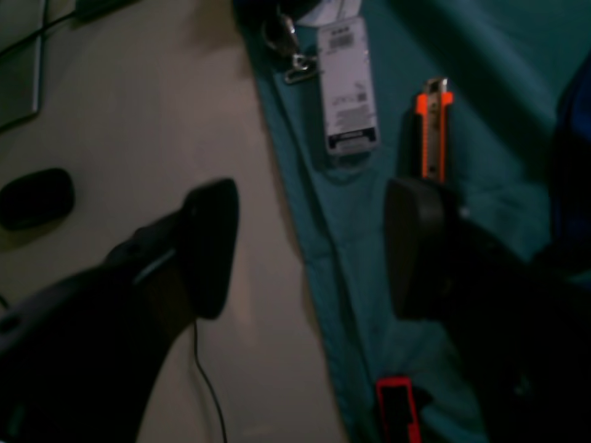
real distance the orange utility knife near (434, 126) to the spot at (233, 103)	21.2 centimeters
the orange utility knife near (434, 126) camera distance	28.4 centimeters
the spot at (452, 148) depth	27.8 centimeters
